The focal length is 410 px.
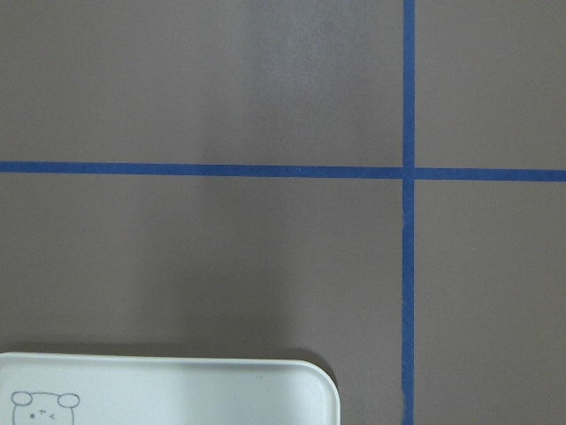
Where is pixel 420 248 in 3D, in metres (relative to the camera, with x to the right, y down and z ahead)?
(0.117, 0.032, 0.347)

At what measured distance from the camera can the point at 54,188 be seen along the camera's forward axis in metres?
0.363

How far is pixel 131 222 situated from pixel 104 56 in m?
0.153

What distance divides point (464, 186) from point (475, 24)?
14.3 cm

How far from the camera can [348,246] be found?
0.350 metres

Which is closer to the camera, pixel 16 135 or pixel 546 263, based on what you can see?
pixel 546 263

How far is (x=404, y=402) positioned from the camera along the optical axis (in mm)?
340

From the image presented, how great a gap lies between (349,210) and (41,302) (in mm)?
282

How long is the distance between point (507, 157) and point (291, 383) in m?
0.265

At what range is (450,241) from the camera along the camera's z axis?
346 millimetres

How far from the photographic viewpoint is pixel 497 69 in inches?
13.90

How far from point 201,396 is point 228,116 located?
241 mm

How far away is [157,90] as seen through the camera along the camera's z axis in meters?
0.364

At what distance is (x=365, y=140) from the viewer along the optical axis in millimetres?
354

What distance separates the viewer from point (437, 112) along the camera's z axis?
0.353m

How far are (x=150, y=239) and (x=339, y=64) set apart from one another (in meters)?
0.226

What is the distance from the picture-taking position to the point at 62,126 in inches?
14.40

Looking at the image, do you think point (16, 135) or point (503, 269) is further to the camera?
point (16, 135)

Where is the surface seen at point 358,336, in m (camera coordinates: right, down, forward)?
(0.064, 0.106, 0.345)

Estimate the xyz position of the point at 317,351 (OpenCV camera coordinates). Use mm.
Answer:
(29, 118, 345)
